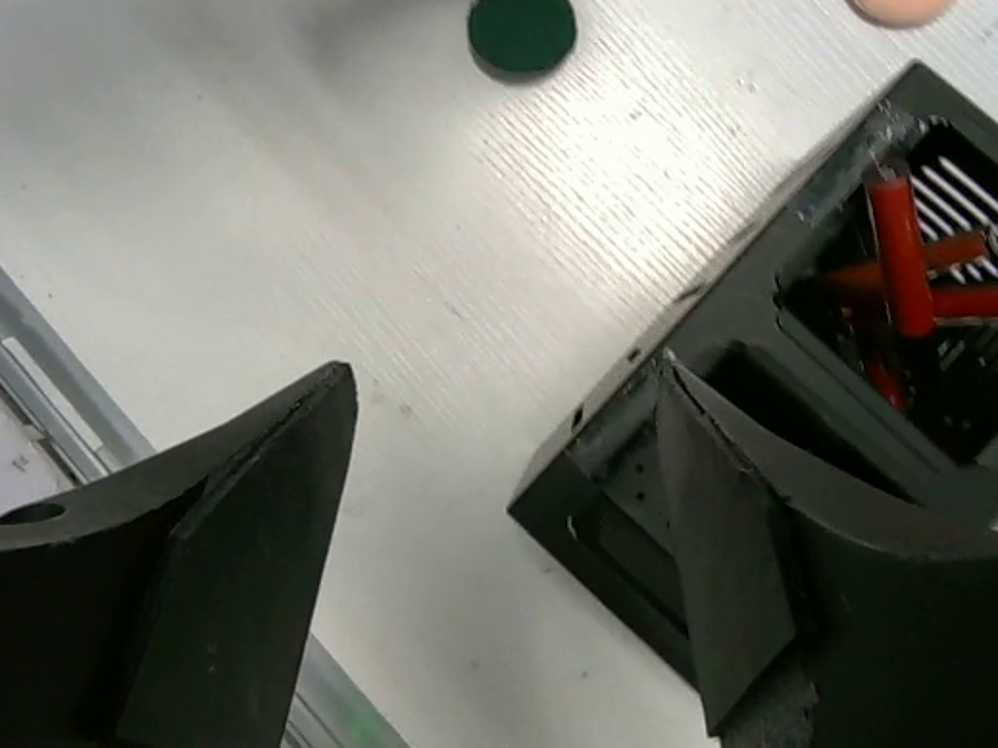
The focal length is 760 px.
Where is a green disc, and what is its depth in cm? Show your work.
Location: (522, 25)
Edge pixels: (470, 25), (575, 25)
Size in pixels = 575 - 470 = 105 px
Physical size ≈ 5.1 cm
Depth = focal length × physical size / size in pixels = 760 × 5.1 / 105 = 36.9 cm
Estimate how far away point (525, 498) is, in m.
0.227
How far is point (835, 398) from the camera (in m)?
0.222
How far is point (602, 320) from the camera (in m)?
0.358
